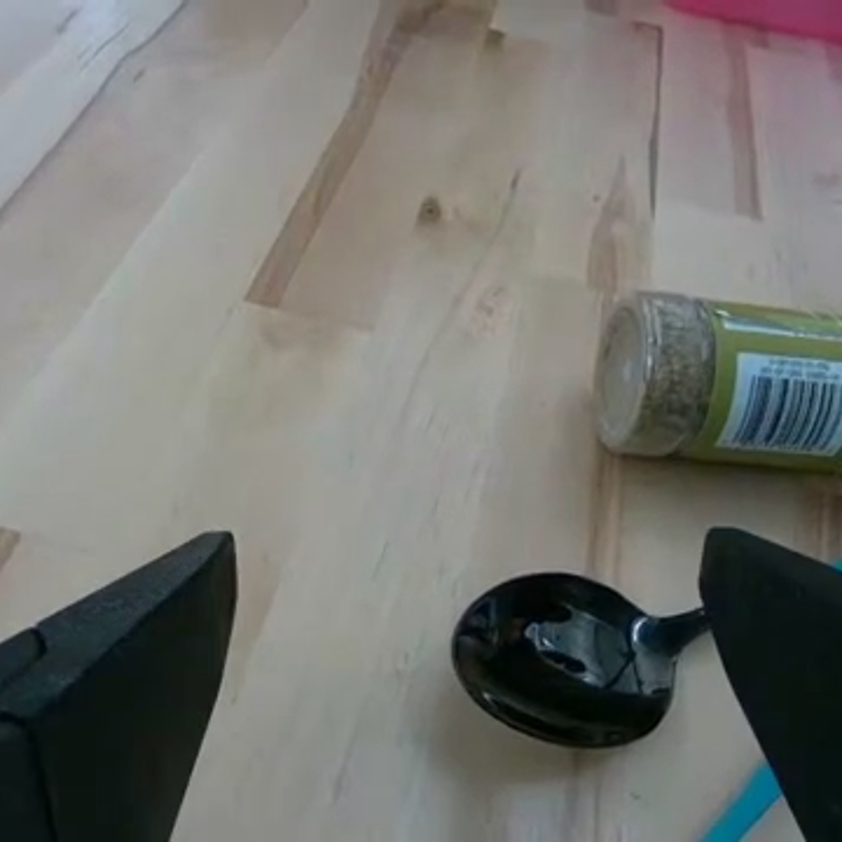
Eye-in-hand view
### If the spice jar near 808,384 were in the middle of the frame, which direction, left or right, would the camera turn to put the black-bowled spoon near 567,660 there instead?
left

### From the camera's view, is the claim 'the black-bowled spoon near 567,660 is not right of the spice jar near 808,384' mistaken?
no

